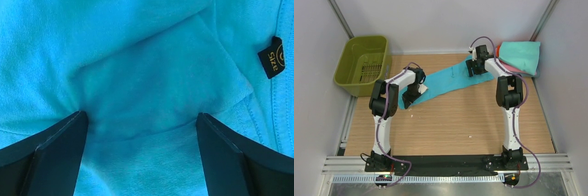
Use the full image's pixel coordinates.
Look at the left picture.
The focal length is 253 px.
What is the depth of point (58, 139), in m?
0.102
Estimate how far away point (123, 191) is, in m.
0.154
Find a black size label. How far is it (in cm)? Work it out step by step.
Position in the image: (272, 57)
Endpoints: (261, 62), (283, 52)
Size in the image = sqrt((283 - 261)**2 + (62 - 52)**2) = 24 px
True size ~ 1.3 cm
Distance = focal length * true size / size in the image = 253 * 1.3 / 24 = 13.7 cm
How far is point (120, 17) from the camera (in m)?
0.128
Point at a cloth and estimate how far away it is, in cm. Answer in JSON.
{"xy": [131, 17], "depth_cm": 12.8}
